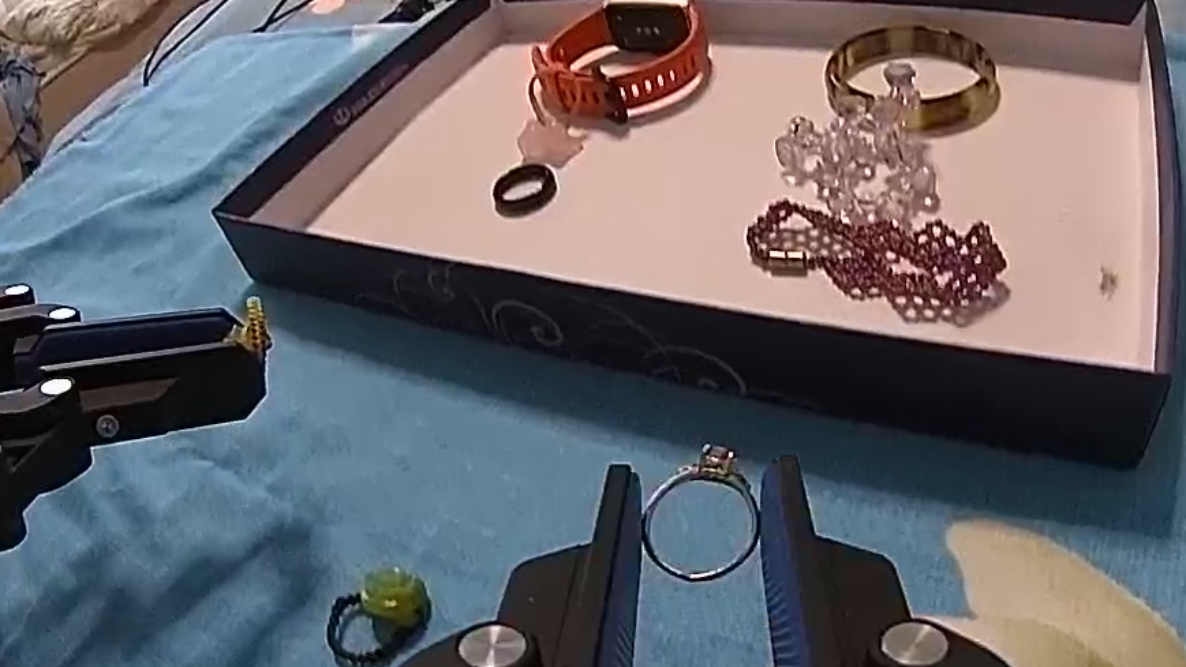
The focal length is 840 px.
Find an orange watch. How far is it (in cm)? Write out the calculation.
Pixel: (625, 26)
Opposite edges: (545, 95), (702, 19)
Apparent size = √((702 − 545)² + (95 − 19)²) = 174 px
Actual size ≈ 6.8 cm
Distance = focal length × actual size / apparent size = 840 × 6.8 / 174 = 32.8 cm
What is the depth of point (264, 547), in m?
0.192
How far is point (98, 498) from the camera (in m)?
0.212
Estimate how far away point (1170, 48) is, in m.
0.273
